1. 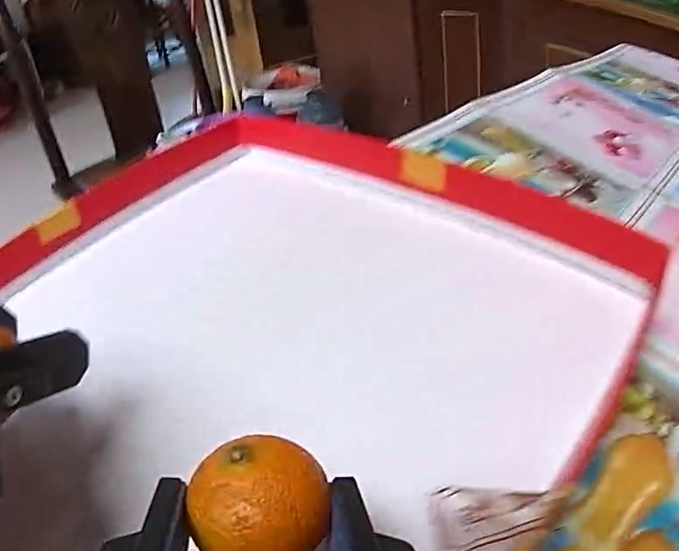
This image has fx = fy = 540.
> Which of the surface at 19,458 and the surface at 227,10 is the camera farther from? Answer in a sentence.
Between the surface at 19,458 and the surface at 227,10, the one lying at greater depth is the surface at 227,10.
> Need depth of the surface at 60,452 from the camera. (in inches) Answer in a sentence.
Relative to the camera, the surface at 60,452 sits at a depth of 6.3 inches.
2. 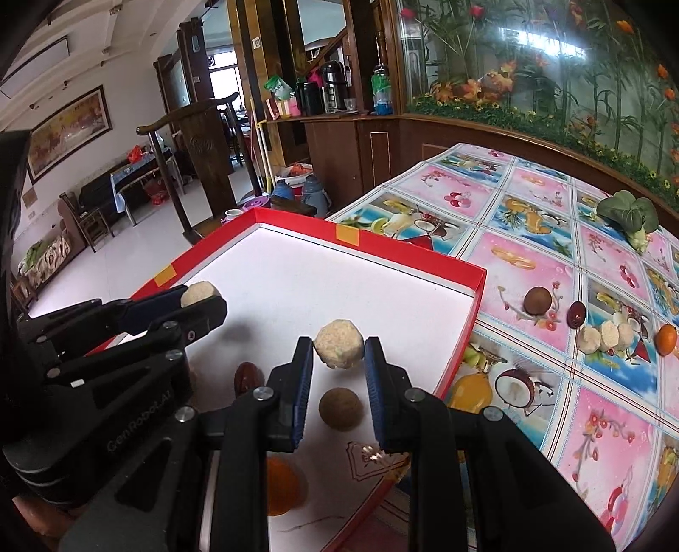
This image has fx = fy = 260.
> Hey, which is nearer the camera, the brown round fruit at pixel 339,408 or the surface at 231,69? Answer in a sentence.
For the brown round fruit at pixel 339,408 versus the surface at 231,69, closer to the camera is the brown round fruit at pixel 339,408.
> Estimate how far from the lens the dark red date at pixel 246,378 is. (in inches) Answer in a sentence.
As far as I can tell, the dark red date at pixel 246,378 is 5.5 inches from the camera.
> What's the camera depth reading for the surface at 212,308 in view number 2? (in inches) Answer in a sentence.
The surface at 212,308 in view number 2 appears at a camera distance of 5.4 inches.
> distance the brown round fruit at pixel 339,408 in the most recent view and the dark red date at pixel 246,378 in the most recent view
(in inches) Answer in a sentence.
The segment joining the brown round fruit at pixel 339,408 in the most recent view and the dark red date at pixel 246,378 in the most recent view has a length of 2.3 inches.
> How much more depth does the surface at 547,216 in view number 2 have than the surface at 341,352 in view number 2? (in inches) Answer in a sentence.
The camera's distance to the surface at 547,216 in view number 2 is greater than its distance to the surface at 341,352 in view number 2 by 6.7 inches.
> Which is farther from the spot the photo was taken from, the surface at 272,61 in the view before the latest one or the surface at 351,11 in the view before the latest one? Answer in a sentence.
Depth comparison of the surface at 272,61 in the view before the latest one and the surface at 351,11 in the view before the latest one: the farther is the surface at 272,61 in the view before the latest one.
